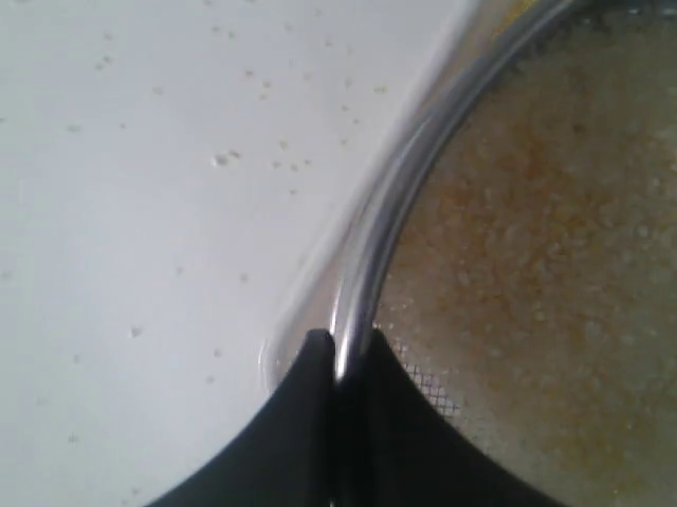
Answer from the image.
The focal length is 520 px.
So how far away from us is point (33, 154) in this picture (cm)?
18.3
distance camera point (207, 39)
Give it in cm.
18.2
I want to know how far point (426, 463) is from point (596, 247). Give it in cm.
11.2
Does point (614, 339) lie farther from the camera than point (87, 258)? True or false?
False.
I want to know how far point (426, 463) is from the camera. Give it in cm.
6.8
Estimate the distance from the camera to point (596, 247). Give it in cm.
15.5
